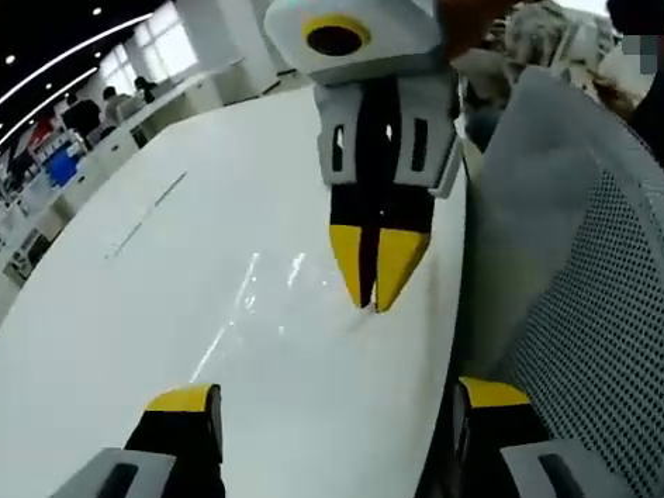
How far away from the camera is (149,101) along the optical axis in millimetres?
3260

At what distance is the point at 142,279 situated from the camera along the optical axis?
0.385 m

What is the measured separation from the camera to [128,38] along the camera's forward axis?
12.011 feet

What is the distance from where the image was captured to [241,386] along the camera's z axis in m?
0.237

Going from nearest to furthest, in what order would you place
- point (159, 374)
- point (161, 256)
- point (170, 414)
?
1. point (170, 414)
2. point (159, 374)
3. point (161, 256)

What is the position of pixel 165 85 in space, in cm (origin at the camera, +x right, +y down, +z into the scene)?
(-242.2, -237.8, 336.3)

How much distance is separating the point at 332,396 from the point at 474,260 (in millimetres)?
184

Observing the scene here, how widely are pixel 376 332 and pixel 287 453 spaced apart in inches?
4.88

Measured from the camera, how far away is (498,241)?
26.1 centimetres

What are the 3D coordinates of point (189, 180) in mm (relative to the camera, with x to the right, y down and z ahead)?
(-306, -146, 577)

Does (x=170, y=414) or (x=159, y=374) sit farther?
(x=159, y=374)

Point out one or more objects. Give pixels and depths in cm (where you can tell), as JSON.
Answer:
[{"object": "clear resealable bag", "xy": [265, 297]}, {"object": "white table", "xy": [128, 374], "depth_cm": 27.0}]

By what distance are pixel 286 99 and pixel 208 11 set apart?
13.802 feet

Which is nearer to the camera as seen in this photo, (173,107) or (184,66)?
(173,107)

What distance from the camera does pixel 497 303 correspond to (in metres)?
0.228

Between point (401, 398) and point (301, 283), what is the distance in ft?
0.501

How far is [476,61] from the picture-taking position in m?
1.486

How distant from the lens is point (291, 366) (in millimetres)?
240
